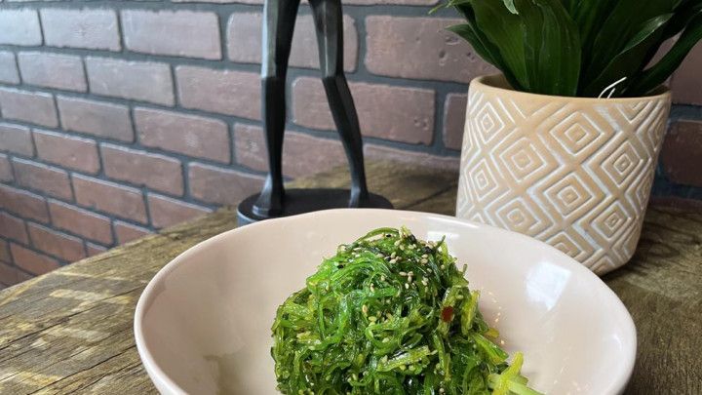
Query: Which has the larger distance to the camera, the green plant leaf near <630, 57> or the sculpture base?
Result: sculpture base
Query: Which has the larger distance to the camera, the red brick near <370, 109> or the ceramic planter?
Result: red brick
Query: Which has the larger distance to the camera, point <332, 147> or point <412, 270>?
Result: point <332, 147>
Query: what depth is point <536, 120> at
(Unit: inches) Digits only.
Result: 22.0
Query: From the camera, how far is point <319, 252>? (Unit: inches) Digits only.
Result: 21.2
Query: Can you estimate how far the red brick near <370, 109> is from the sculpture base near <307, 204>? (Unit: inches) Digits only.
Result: 9.0
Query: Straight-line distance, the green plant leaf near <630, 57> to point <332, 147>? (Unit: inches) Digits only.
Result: 17.5
